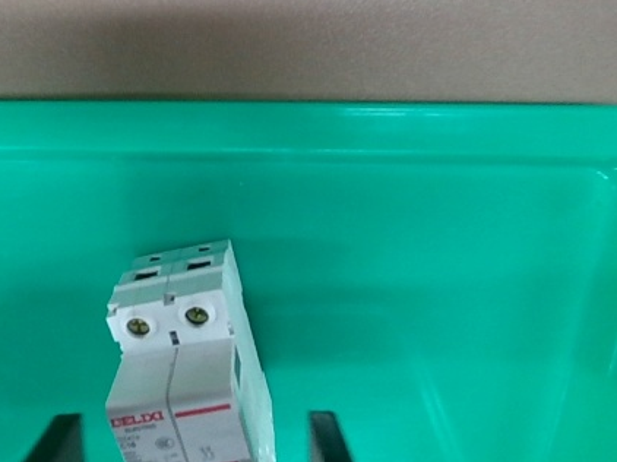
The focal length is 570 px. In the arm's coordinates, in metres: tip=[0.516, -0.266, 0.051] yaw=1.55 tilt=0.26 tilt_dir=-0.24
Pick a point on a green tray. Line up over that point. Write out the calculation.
Green tray: at (467, 275)
Spot straight below the gripper: (194, 436)
Offset right in the picture ≈ 0.093 m
Offset up in the picture ≈ 0.026 m
Picture right, in the arm's axes = (cos(yaw), sin(yaw)) = (cos(1.55), sin(1.55)) = (0.021, 1.000)
Picture up, in the arm's axes = (-sin(yaw), cos(yaw)) = (-1.000, 0.021)
Move = offset right × picture right + offset up × picture up = 0.093 × (0.021, 1.000) + 0.026 × (-1.000, 0.021) = (-0.024, 0.094) m
Target = tip + move = (0.516, -0.266) + (-0.024, 0.094) = (0.492, -0.172) m
Distance to move = √((-0.024)² + 0.094²) = 0.097 m
Lined up before moving (within 0.02 m)? 0.097 ≥ 0.02, so no
